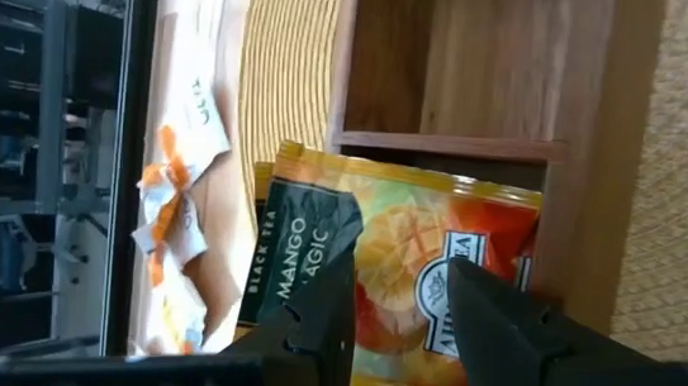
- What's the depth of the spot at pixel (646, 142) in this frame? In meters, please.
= 0.11
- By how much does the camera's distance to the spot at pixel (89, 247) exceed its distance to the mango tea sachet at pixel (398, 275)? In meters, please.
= 3.48
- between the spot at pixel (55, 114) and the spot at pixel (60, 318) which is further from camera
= spot at pixel (60, 318)
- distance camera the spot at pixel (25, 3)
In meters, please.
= 2.48
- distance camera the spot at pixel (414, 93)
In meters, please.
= 0.16
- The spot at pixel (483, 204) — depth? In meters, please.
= 0.10
